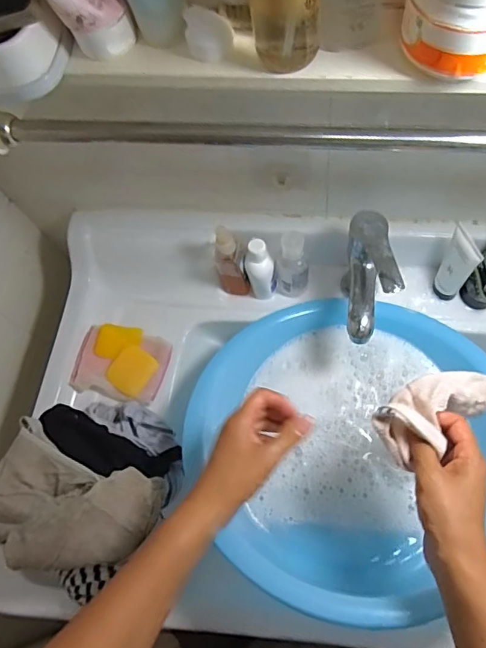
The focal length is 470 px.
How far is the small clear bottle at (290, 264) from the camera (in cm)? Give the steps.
Endpoints: (289, 231), (294, 297)
True size: about 8.6 cm
Size in pixels = sqrt((294 - 289)^2 + (297 - 231)^2) = 66 px
Distance = focal length * true size / size in pixels = 470 * 8.6 / 66 = 61.2 cm
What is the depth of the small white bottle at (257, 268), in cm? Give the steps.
Endpoints: (259, 238), (259, 299)
True size: about 8.1 cm
Size in pixels = 299 - 238 = 61 px
Distance = focal length * true size / size in pixels = 470 * 8.1 / 61 = 62.4 cm
